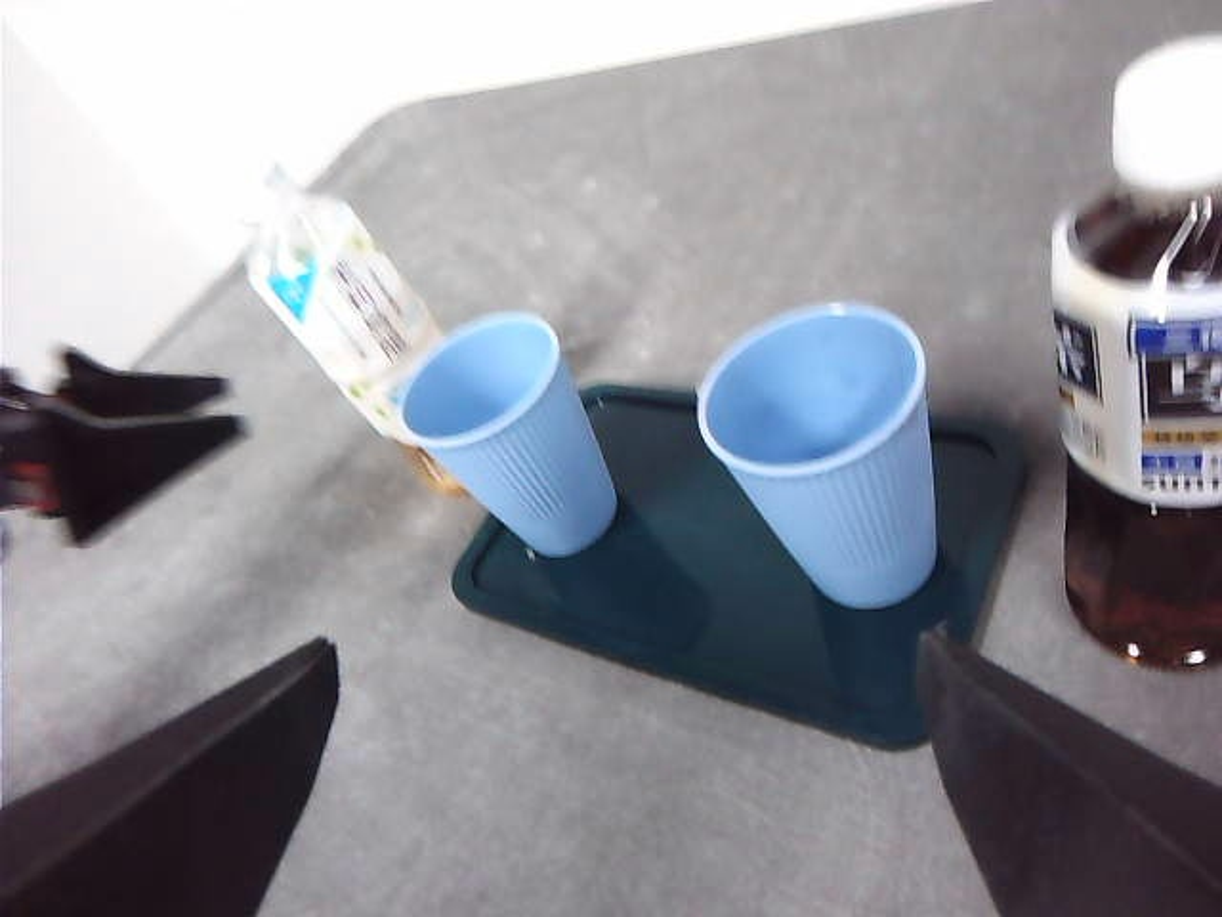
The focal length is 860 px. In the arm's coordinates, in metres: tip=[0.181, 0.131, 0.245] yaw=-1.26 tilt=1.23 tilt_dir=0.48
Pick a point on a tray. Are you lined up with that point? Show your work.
Tray: at (690, 593)
Going straight down, the gripper lands: below the image
Offset right in the image ≈ -0.065 m
Offset up in the image ≈ 0.180 m
Image right, in the arm's axes = (cos(yaw), sin(yaw)) = (cos(-1.26), sin(-1.26)) = (0.306, -0.952)
Image up, in the arm's axes = (-sin(yaw), cos(yaw)) = (0.952, 0.306)
Move = offset right · image right + offset up · image up = -0.065 · (0.306, -0.952) + 0.180 · (0.952, 0.306) = (0.151, 0.117) m
Target = tip + move = (0.181, 0.131) + (0.151, 0.117) = (0.332, 0.248) m
Length of the move = √(0.151² + 0.117²) = 0.191 m
Lined up (within 0.02 m)? 0.191 ≥ 0.02, so no
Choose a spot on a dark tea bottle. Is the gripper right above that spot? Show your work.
Dark tea bottle: at (1138, 253)
Going straight down, the gripper lands: below the image
Offset right in the image ≈ 0.107 m
Offset up in the image ≈ 0.108 m
Image right, in the arm's axes = (cos(yaw), sin(yaw)) = (cos(-1.26), sin(-1.26)) = (0.306, -0.952)
Image up, in the arm's axes = (-sin(yaw), cos(yaw)) = (0.952, 0.306)
Move = offset right · image right + offset up · image up = 0.107 · (0.306, -0.952) + 0.108 · (0.952, 0.306) = (0.136, -0.069) m
Target = tip + move = (0.181, 0.131) + (0.136, -0.069) = (0.317, 0.062) m
Length of the move = √(0.136² + (-0.069)²) = 0.153 m
Lined up (within 0.02 m)? 0.153 ≥ 0.02, so no
